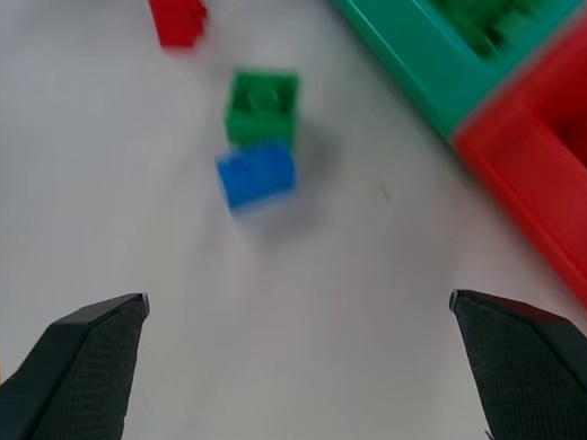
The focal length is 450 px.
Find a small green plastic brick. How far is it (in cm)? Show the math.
Position in the image: (260, 115)
Endpoints: (227, 108), (296, 110)
Span in pixels = sqrt((296 - 227)**2 + (110 - 108)**2) = 69 px
True span ~ 3.2 cm
Distance from the camera = focal length * true span / span in pixels = 450 * 3.2 / 69 = 20.9 cm
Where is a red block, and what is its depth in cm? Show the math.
Position in the image: (180, 19)
Endpoints: (155, 24), (204, 24)
Span in pixels = 204 - 155 = 49 px
True span ~ 2.7 cm
Distance from the camera = focal length * true span / span in pixels = 450 * 2.7 / 49 = 24.8 cm
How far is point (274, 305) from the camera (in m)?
0.189
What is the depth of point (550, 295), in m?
0.180
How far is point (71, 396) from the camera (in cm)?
6.5
